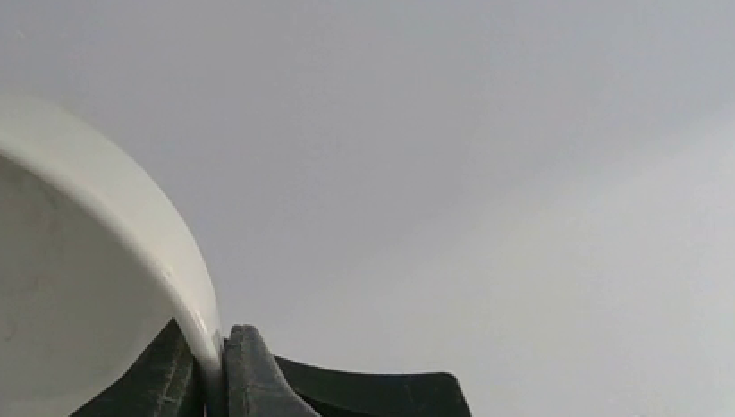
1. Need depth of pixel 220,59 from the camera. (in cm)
61.8 cm.
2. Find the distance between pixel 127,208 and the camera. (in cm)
12.3 cm.
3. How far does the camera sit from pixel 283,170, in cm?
64.5 cm.
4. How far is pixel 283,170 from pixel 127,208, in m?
0.524 m.
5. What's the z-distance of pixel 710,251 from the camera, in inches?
28.8 in.
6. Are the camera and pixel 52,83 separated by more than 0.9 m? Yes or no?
No.
